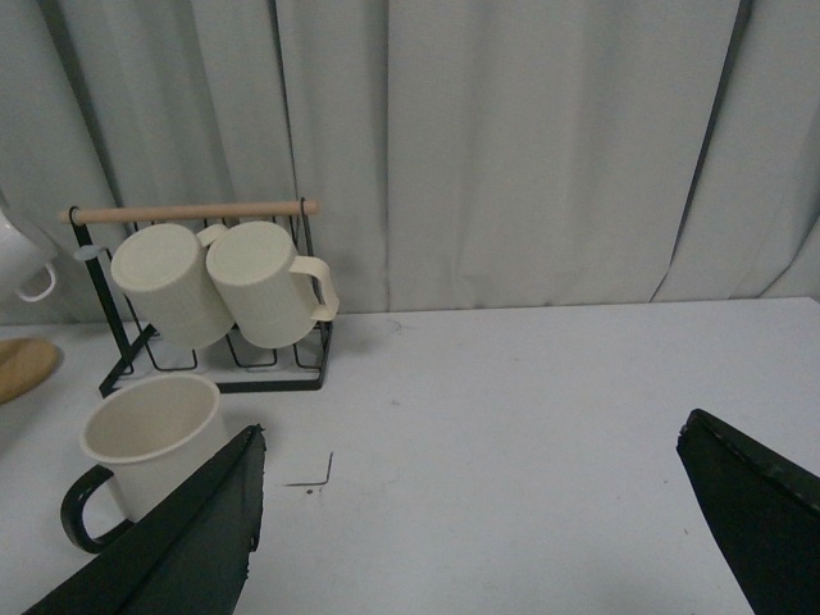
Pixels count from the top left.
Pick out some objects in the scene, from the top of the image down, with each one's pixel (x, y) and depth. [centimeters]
1. white mug: [24, 250], 49.9 cm
2. white mug: [162, 268], 42.6 cm
3. white mug: [274, 295], 43.9 cm
4. round wooden board: [24, 363], 56.4 cm
5. black metal dish rack: [303, 365], 54.5 cm
6. white mug: [147, 437], 41.3 cm

